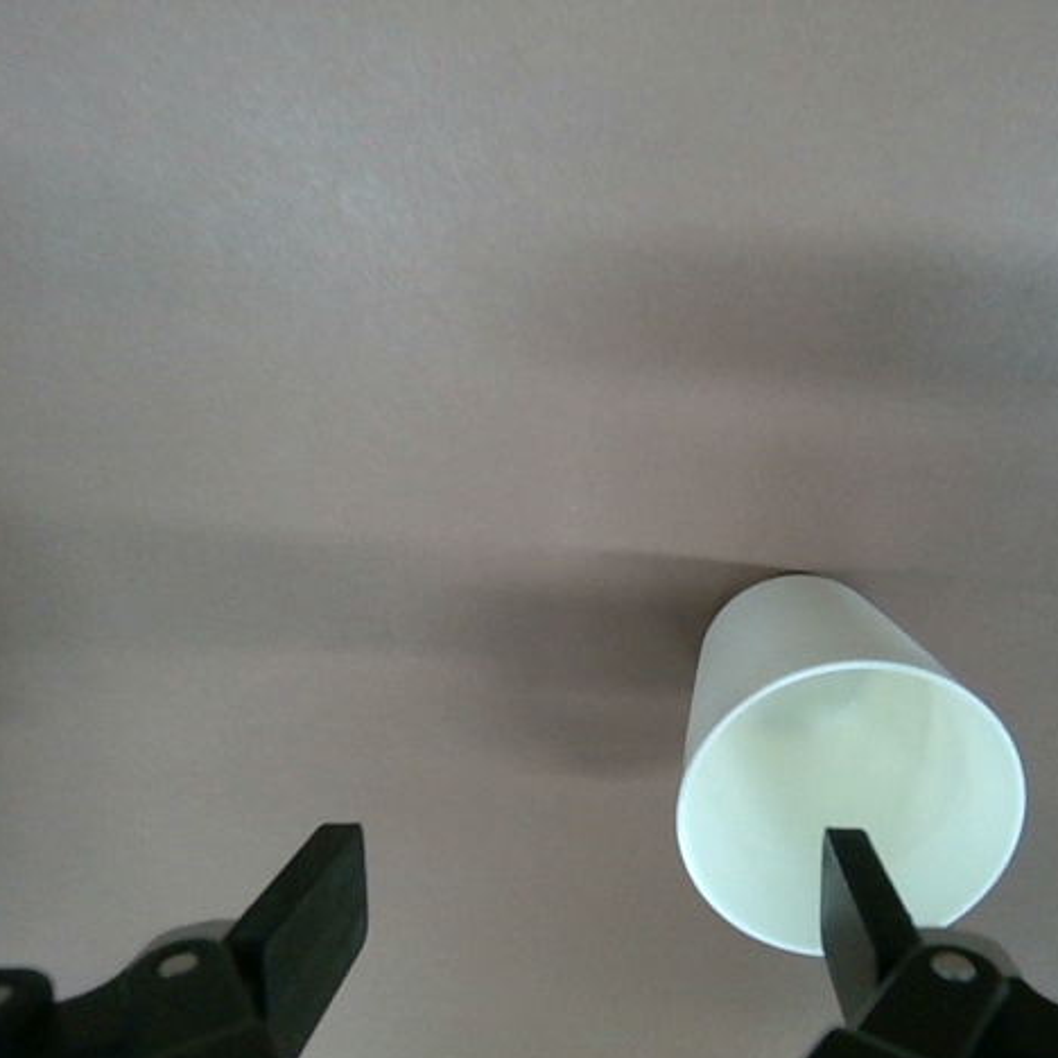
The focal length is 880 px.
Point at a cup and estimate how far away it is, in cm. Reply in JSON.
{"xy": [828, 722], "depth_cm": 27.1}
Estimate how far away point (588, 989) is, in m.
0.314
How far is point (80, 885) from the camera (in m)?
0.294
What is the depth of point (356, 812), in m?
0.288
